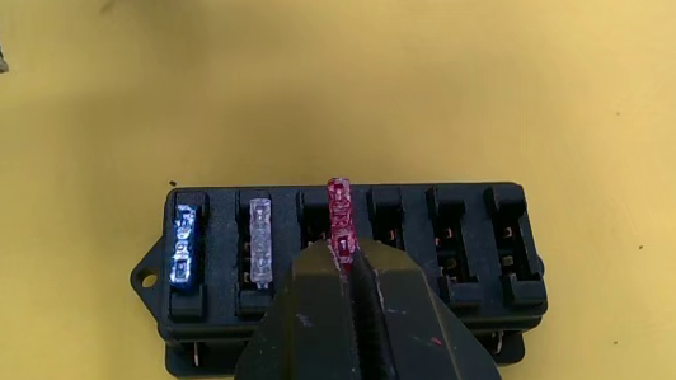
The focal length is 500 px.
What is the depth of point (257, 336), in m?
0.070
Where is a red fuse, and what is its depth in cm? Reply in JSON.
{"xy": [339, 196], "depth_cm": 10.5}
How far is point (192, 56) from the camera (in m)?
0.167
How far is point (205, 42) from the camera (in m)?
0.170
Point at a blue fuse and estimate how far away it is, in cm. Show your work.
Pixel: (184, 258)
Endpoints: (181, 289), (188, 206)
Size in the image = √((188 − 181)² + (289 − 206)²) = 83 px
True size ≈ 2.1 cm
Distance = focal length × true size / size in the image = 500 × 2.1 / 83 = 12.7 cm
